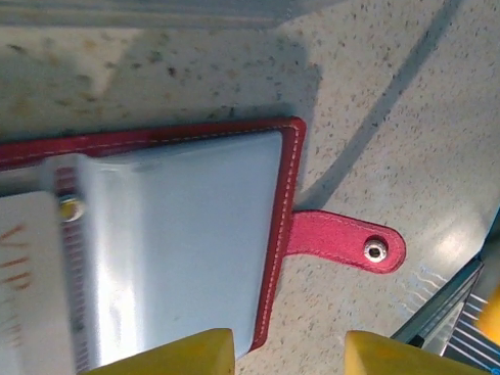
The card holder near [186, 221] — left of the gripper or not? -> yes
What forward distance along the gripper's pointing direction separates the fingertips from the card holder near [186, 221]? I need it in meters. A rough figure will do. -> 0.03 meters
